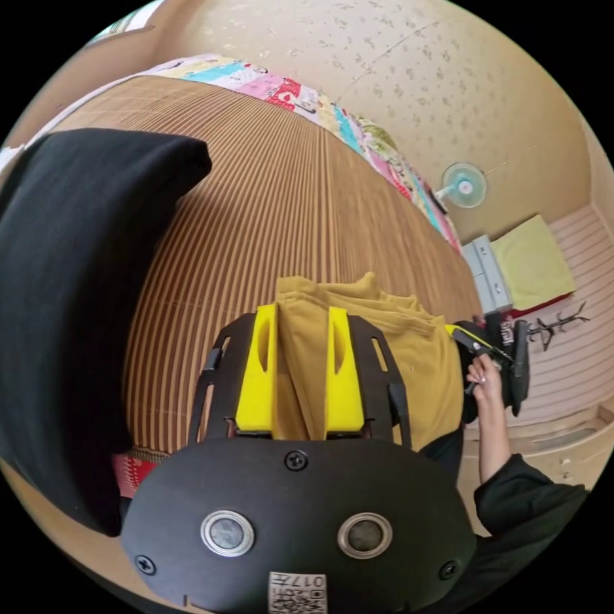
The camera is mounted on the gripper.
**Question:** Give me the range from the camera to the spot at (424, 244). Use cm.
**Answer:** Roughly 90.2 centimetres.

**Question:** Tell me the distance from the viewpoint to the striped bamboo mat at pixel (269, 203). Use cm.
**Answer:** Roughly 37.2 centimetres.

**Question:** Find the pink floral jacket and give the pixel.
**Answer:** Not in frame.

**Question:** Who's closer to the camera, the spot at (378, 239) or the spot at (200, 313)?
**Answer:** The spot at (200, 313).

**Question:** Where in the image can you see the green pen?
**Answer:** No green pen in view.

